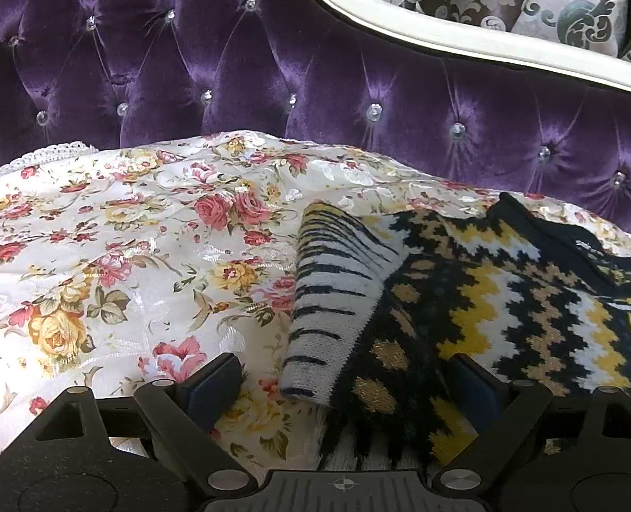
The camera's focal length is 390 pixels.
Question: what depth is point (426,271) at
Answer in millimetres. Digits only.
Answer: 177

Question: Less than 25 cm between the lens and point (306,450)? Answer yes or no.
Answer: Yes.

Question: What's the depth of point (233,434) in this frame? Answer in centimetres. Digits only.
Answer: 11.5

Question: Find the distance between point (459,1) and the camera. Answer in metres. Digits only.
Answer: 0.359

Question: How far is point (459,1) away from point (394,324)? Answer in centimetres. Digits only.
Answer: 41.5

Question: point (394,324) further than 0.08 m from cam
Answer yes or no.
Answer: Yes.

